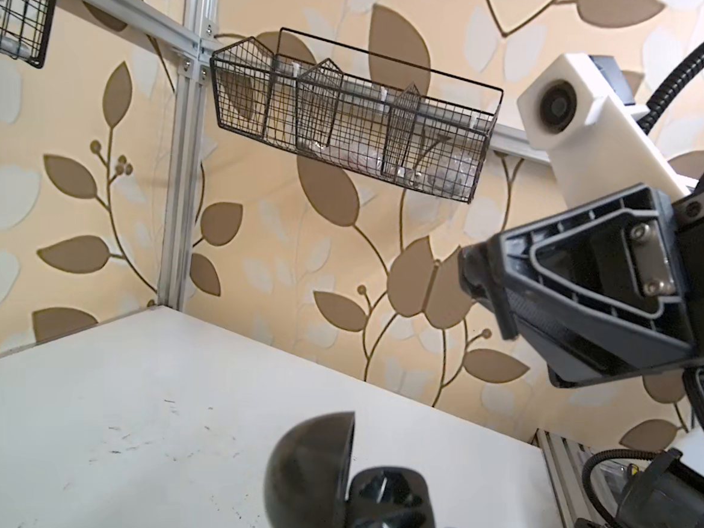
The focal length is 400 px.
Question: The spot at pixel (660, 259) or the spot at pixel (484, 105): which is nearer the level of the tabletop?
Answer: The spot at pixel (660, 259)

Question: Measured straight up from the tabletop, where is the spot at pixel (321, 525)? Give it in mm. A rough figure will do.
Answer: ~246 millimetres

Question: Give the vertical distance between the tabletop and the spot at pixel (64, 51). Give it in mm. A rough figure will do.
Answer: ~333 millimetres

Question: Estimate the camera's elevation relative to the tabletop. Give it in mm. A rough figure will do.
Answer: ~306 millimetres

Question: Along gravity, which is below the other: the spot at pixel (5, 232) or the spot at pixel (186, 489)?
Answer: The spot at pixel (186, 489)

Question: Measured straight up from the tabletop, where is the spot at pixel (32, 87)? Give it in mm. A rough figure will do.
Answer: ~287 millimetres

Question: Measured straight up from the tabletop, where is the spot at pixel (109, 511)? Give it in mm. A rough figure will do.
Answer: ~0 millimetres

